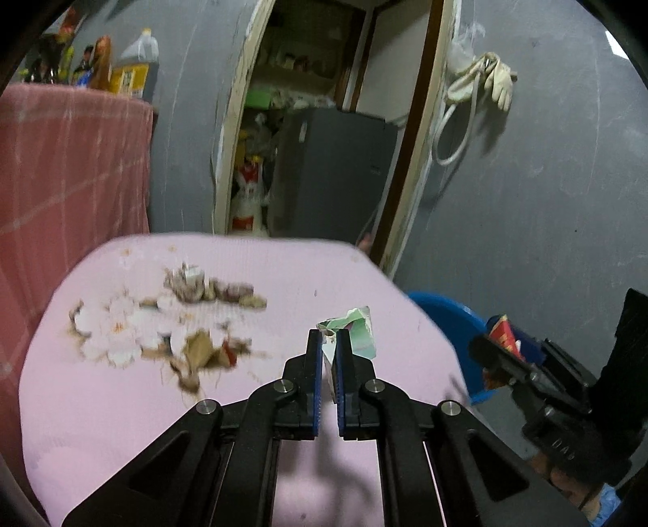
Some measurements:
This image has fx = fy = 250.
The distance from the camera to the surface at (244, 198) is 155cm.
From where the picture was taken, the surface at (459, 429) is about 5cm away.
The scene depth at the surface at (181, 89) is 46cm.
distance from the surface at (244, 198) to the surface at (335, 477) is roughly 166cm
